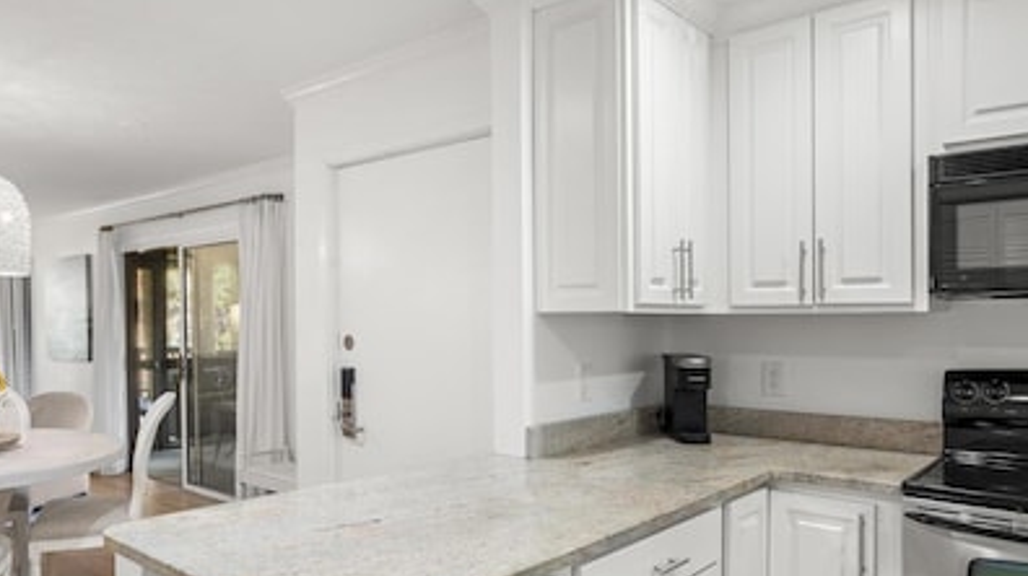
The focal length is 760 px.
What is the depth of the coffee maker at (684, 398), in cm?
270.3
